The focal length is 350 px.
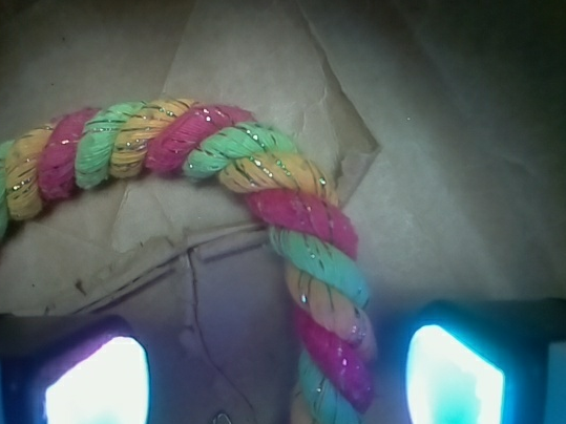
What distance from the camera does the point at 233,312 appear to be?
0.084 m

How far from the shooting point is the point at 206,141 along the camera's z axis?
0.073 meters

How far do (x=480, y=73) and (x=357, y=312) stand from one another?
6.5 centimetres

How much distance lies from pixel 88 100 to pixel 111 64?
0.038 ft

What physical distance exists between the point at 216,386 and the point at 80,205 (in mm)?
58

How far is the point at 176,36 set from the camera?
9.0cm

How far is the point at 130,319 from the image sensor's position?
8.4 centimetres

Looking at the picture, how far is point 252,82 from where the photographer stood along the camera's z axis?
3.49 inches

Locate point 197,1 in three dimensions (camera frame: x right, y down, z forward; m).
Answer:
(-0.023, -0.057, 0.091)

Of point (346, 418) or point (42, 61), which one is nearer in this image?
point (346, 418)

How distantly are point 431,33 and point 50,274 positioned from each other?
0.115 m

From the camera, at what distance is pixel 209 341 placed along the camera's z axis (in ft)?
0.273

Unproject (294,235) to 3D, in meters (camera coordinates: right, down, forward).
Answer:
(0.002, 0.005, 0.072)

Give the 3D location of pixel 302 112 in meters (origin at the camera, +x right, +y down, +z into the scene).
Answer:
(0.005, -0.025, 0.088)

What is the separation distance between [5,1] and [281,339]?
12.8cm

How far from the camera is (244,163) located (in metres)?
0.073

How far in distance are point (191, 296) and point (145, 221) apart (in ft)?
0.073

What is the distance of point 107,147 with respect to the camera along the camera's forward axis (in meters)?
0.074

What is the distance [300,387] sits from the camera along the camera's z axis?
0.073 metres
